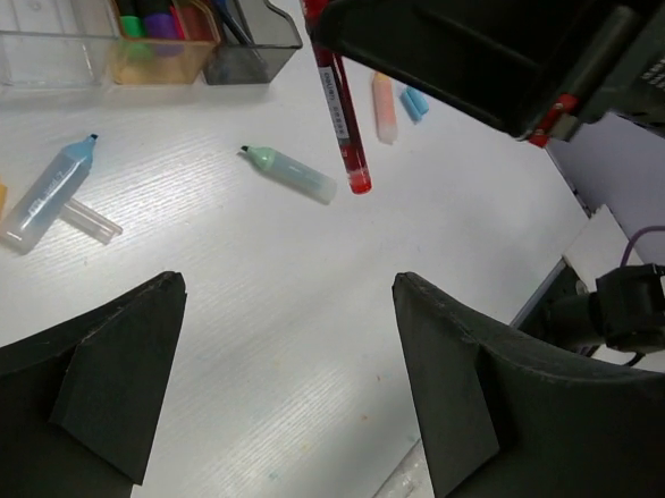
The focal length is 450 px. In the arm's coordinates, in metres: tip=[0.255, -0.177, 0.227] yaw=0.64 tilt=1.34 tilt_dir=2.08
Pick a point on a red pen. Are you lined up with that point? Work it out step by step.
Red pen: pixel (338, 90)
Where the gripper would land if lowered vertically: (158, 359)
Gap right in the image ≈ 0.013 m
Gap up in the image ≈ 0.073 m
Image right, in the arm's axes = (cos(yaw), sin(yaw)) = (cos(0.64), sin(0.64)) = (0.802, 0.597)
Image up, in the arm's axes = (-sin(yaw), cos(yaw)) = (-0.597, 0.802)
Move = gap right × image right + gap up × image up = 0.013 × (0.802, 0.597) + 0.073 × (-0.597, 0.802) = (-0.033, 0.066) m
Goal = tip + move = (0.255, -0.177) + (-0.033, 0.066) = (0.222, -0.111) m
Distance to move = √((-0.033)² + 0.066²) = 0.074 m
Lined up (within 0.02 m)? 0.074 ≥ 0.02, so no
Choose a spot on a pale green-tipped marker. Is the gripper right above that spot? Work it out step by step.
Pale green-tipped marker: pixel (275, 163)
Where the gripper would land if lowered vertically: (158, 359)
Gap right in the image ≈ 0.082 m
Gap up in the image ≈ 0.182 m
Image right, in the arm's axes = (cos(yaw), sin(yaw)) = (cos(0.64), sin(0.64)) = (0.802, 0.597)
Image up, in the arm's axes = (-sin(yaw), cos(yaw)) = (-0.597, 0.802)
Move = gap right × image right + gap up × image up = 0.082 × (0.802, 0.597) + 0.182 × (-0.597, 0.802) = (-0.043, 0.195) m
Goal = tip + move = (0.255, -0.177) + (-0.043, 0.195) = (0.212, 0.018) m
Distance to move = √((-0.043)² + 0.195²) = 0.200 m
Lined up (within 0.02 m)? 0.200 ≥ 0.02, so no
